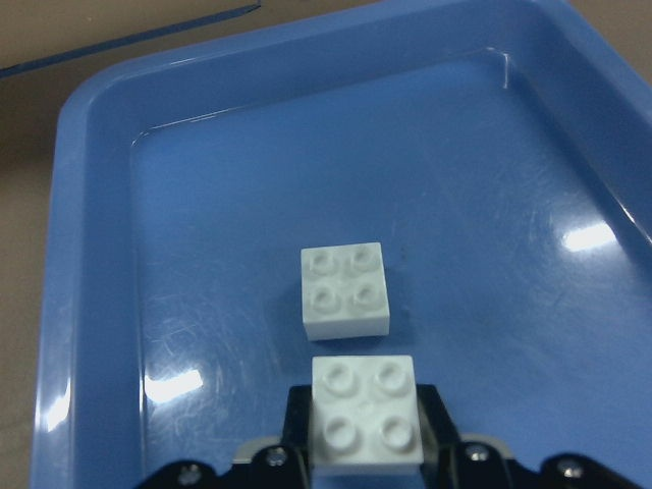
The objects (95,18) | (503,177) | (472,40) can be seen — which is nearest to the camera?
(503,177)

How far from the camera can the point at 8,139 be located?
272 millimetres

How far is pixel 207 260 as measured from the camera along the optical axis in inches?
8.39

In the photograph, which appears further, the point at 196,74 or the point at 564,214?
the point at 196,74

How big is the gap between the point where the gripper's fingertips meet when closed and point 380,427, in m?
0.031

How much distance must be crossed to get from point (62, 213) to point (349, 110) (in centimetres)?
14.9

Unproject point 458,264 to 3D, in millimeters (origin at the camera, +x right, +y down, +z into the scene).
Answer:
(54, 10, 201)

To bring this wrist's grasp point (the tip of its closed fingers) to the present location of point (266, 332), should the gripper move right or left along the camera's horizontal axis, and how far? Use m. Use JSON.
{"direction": "left", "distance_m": 0.038}

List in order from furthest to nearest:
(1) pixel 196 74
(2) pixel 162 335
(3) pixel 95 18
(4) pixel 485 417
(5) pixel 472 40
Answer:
(3) pixel 95 18 → (5) pixel 472 40 → (1) pixel 196 74 → (2) pixel 162 335 → (4) pixel 485 417

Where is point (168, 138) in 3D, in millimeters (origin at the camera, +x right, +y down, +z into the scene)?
(-89, -56, 258)

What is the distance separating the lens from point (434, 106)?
25.4 cm

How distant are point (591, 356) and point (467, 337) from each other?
0.045 metres

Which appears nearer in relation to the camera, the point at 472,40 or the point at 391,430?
the point at 391,430

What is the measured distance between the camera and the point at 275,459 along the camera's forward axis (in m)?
0.110

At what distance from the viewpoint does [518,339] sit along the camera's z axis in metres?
0.181

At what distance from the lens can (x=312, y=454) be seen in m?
0.111

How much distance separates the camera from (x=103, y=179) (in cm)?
22.1

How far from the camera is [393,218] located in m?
0.217

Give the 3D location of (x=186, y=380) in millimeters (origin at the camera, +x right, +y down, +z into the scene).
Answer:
(-57, 54, 184)

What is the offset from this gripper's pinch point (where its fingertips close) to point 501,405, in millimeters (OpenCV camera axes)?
(50, -1, 9)

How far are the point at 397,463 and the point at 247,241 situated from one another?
0.123m

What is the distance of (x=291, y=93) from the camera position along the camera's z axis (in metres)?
0.266

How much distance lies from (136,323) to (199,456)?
62 millimetres

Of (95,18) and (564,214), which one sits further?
(95,18)

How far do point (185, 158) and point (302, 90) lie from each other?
75 millimetres

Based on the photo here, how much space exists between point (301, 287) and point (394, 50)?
0.149 meters

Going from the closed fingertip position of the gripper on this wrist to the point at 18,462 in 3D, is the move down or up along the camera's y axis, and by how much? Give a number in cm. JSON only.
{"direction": "down", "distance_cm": 2.2}
